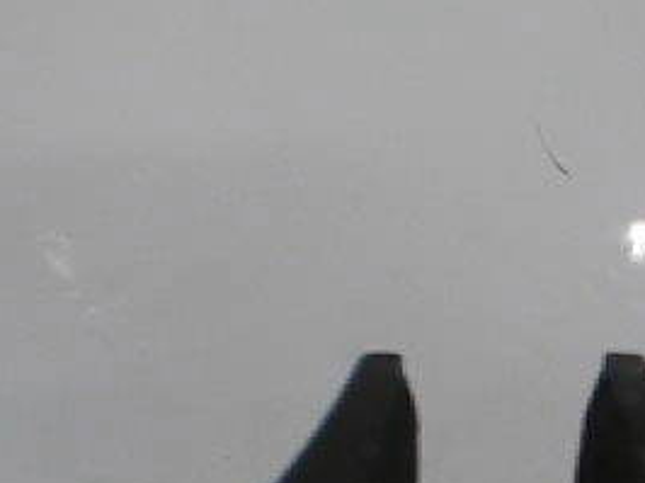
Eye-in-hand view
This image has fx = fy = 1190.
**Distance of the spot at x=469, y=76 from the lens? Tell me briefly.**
Approximately 0.314 m.

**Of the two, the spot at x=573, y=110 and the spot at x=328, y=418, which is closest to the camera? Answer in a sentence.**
The spot at x=328, y=418 is the nearer one.

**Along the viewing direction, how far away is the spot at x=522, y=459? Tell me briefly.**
Roughly 0.312 m from the viewpoint.

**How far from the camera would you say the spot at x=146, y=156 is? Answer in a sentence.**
The depth is 0.328 m.

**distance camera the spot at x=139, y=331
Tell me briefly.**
Approximately 0.327 m.

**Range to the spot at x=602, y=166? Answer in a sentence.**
It's about 0.308 m away.

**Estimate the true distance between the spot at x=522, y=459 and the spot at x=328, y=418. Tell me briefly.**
Looks like 0.221 m.

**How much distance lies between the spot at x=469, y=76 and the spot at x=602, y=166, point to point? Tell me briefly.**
Just about 0.043 m.

